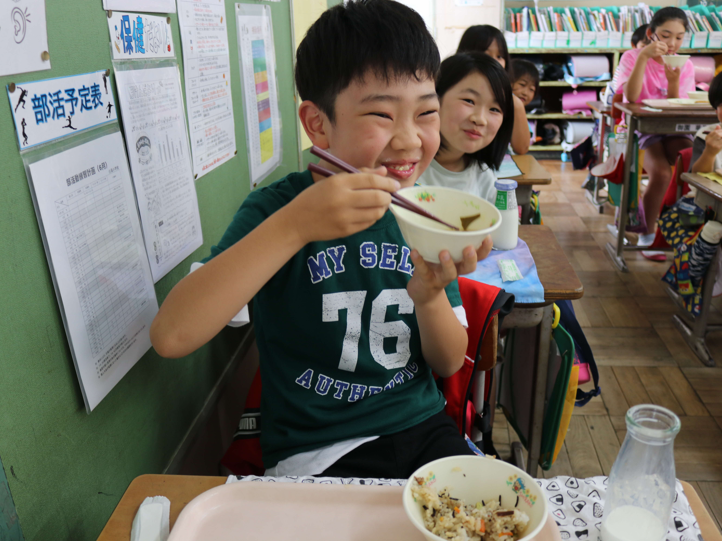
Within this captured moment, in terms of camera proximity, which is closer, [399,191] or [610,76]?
[399,191]

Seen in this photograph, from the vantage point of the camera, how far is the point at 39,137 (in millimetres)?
746

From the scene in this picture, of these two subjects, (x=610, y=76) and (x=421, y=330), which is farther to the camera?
(x=610, y=76)

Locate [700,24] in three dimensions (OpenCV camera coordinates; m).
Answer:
(3.40, -2.47, 5.83)

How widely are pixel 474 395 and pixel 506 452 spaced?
29.2 inches

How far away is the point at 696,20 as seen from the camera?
5845 mm

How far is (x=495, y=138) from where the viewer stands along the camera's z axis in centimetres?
206

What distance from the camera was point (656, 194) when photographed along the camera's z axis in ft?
13.3

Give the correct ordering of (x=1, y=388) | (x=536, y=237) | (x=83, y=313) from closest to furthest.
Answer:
1. (x=1, y=388)
2. (x=83, y=313)
3. (x=536, y=237)

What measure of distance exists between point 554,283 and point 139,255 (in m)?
0.99

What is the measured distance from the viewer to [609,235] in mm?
4265

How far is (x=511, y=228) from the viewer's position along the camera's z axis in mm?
1673

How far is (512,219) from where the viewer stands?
1671mm

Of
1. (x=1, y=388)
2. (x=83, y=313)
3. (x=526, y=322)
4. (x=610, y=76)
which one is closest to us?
(x=1, y=388)

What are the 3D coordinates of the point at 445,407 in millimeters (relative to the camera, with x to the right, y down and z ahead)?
(188, 302, 1299)

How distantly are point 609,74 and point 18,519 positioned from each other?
21.9ft

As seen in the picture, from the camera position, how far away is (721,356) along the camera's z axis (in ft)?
8.65

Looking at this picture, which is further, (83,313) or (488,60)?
(488,60)

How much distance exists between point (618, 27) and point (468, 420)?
6.02 metres

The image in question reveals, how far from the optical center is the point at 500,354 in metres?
1.86

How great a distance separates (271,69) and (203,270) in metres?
1.31

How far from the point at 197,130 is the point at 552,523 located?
1005 millimetres

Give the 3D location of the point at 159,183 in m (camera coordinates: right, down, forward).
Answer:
(-0.36, -0.16, 1.07)
